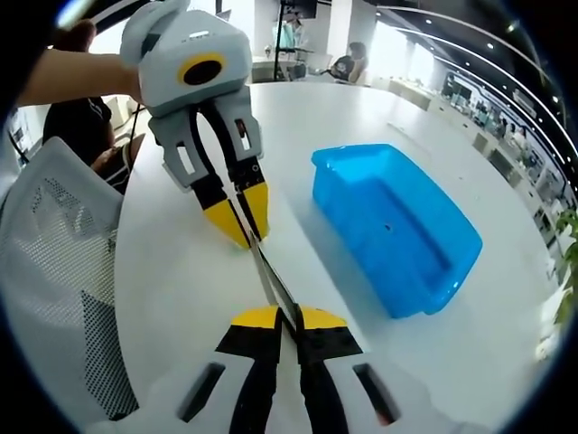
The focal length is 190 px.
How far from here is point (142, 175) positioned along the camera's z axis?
220mm

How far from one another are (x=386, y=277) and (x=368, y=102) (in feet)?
2.109

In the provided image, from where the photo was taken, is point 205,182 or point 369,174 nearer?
point 205,182

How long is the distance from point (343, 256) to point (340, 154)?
0.101 meters

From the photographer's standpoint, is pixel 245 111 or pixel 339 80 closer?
pixel 245 111

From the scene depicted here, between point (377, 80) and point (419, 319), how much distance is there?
354.8 centimetres

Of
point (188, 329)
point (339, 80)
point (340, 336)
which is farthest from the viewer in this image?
point (339, 80)

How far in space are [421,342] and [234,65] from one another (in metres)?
0.253

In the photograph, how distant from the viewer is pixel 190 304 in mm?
126

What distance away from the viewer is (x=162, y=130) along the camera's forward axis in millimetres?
103

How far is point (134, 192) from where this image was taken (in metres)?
0.198

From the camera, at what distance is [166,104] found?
85 millimetres

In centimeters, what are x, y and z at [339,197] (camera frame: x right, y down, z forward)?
(4.2, -2.0, 15.7)

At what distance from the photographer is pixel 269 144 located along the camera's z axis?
27.5 cm

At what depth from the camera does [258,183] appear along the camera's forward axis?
0.473 ft

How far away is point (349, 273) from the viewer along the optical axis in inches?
6.04

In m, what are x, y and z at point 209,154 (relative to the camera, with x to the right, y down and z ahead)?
(-0.119, -0.100, 0.253)

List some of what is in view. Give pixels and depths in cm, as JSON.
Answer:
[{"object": "tweezers", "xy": [272, 272], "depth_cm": 15.0}]
